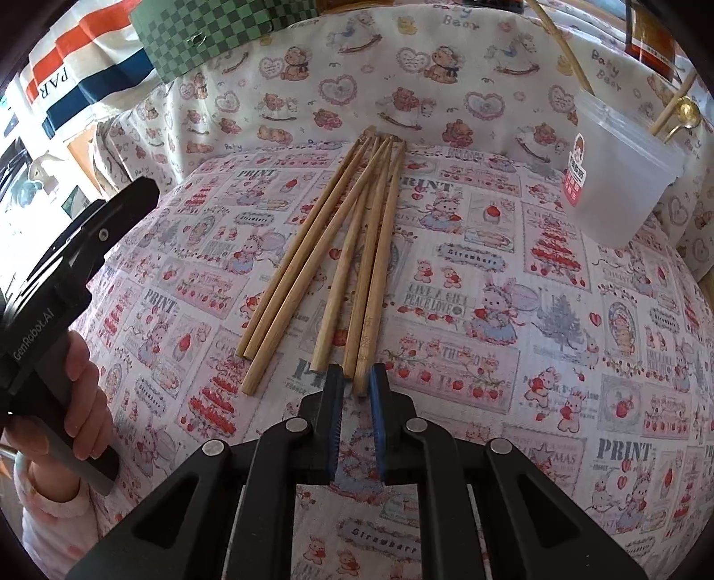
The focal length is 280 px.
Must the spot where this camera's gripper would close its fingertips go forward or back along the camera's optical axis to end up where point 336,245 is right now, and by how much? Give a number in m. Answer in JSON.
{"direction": "forward", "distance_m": 0.051}

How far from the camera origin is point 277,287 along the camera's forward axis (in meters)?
0.165

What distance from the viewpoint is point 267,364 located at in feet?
0.467

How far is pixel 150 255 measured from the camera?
226mm

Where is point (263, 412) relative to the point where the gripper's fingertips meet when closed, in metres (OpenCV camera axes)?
(-0.051, 0.022, 0.001)

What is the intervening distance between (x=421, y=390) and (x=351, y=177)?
178mm

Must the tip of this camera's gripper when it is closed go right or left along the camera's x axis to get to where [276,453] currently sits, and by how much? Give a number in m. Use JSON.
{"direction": "left", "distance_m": 0.024}

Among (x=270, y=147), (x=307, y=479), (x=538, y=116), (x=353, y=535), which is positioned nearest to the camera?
(x=307, y=479)

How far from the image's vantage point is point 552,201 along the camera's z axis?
17.3 cm

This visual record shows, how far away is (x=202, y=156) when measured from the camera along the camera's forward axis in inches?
12.25

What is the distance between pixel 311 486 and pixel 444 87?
292 mm

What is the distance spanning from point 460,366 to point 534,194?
16.2 cm

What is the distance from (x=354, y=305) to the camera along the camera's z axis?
150mm

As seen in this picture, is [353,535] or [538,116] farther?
[538,116]

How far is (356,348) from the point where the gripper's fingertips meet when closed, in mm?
15

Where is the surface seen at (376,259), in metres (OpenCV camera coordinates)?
(0.012, -0.025, 0.164)

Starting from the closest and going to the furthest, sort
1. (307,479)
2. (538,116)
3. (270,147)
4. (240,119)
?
(307,479)
(538,116)
(240,119)
(270,147)

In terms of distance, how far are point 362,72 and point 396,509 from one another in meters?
0.304

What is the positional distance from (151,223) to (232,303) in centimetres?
22.7

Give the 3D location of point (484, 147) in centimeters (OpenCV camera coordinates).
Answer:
(12.1, -14.5, 21.0)

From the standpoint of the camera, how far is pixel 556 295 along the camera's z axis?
13.4cm

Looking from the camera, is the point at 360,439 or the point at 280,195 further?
the point at 280,195

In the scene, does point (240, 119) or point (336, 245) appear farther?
point (240, 119)

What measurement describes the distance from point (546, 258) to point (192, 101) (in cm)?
40.0

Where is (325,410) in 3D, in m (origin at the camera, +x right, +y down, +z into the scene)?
(-0.011, 0.038, 0.088)

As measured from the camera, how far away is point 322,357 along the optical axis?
0.136 meters

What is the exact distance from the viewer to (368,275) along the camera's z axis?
160 millimetres
